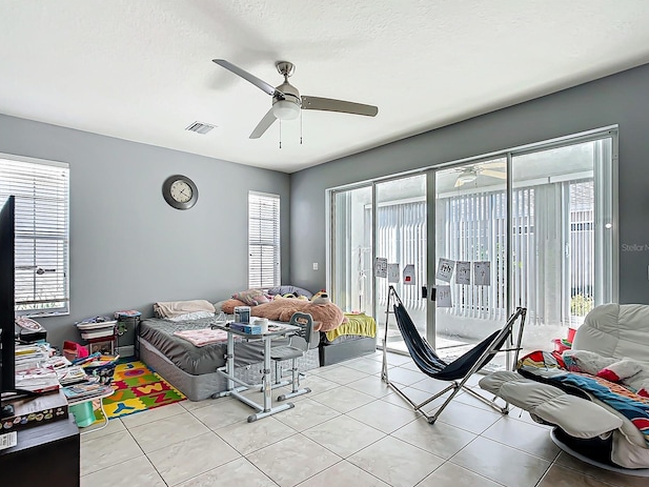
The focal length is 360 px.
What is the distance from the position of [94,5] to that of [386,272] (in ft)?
13.5

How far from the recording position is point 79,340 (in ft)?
14.0

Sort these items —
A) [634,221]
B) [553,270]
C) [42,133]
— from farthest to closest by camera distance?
1. [42,133]
2. [553,270]
3. [634,221]

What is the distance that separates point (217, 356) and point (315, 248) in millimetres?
2979

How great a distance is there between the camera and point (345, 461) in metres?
2.27

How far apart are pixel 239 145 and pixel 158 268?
206 cm

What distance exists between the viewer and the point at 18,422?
1.35m

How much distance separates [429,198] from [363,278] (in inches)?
64.0

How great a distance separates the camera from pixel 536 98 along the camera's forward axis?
3.51 meters

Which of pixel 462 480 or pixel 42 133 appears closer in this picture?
pixel 462 480

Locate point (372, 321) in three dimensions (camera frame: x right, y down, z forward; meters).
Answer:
(0.66, 1.06, 4.84)

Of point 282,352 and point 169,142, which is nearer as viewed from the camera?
point 282,352

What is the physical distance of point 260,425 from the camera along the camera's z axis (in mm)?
2754

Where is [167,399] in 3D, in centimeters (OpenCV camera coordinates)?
(-145, 144, 328)

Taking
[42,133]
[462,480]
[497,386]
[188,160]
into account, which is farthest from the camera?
[188,160]

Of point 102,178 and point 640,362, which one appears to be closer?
point 640,362

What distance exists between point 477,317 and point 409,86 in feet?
8.54

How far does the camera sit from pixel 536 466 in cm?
220

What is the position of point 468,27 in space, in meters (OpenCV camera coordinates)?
(0.99, -1.47, 2.45)

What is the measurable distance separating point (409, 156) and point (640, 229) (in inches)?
99.3

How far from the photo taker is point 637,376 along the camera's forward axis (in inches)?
94.9

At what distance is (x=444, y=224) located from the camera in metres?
4.38

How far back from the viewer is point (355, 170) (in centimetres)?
545
